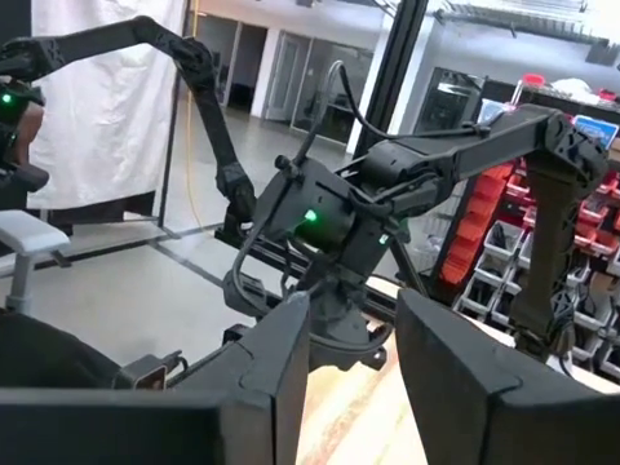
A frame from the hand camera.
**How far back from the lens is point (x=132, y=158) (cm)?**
Approximately 302.5 cm.

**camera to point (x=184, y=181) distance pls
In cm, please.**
About 414.7 cm.

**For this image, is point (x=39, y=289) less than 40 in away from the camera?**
nope

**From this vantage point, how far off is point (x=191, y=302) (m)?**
Somewhere near 2.497 m.

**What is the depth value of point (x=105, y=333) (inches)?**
About 80.3 in.

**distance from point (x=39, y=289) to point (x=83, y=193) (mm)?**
My estimate is 773 mm.

